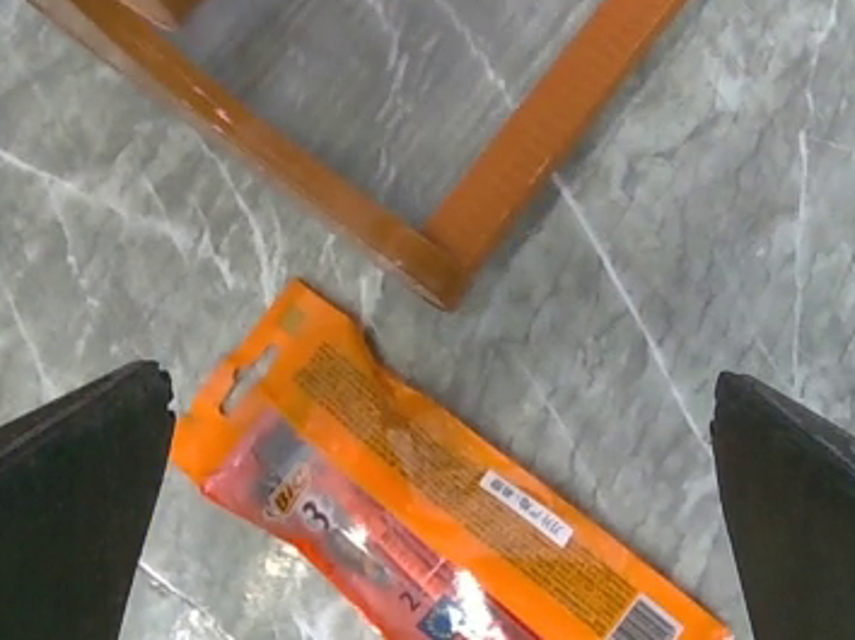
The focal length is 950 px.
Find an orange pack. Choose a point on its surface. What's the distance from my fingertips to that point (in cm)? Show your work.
Where the fingertips would meet: pixel (439, 391), depth ≈ 14.9 cm
Orange pack: pixel (532, 617), depth ≈ 29.1 cm
Forward = object depth − fingertip depth = 29.1 − 14.9 = 14.2 cm
Right of the fingertips ≈ 2.3 cm
Down from the fingertips ≈ 8.6 cm
Distance = √(forward² + right² + down²) = √(14.2² + 2.3² + 8.6²) = 16.8 cm
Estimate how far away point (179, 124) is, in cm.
32.9
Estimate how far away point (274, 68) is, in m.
0.332
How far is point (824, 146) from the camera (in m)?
0.331
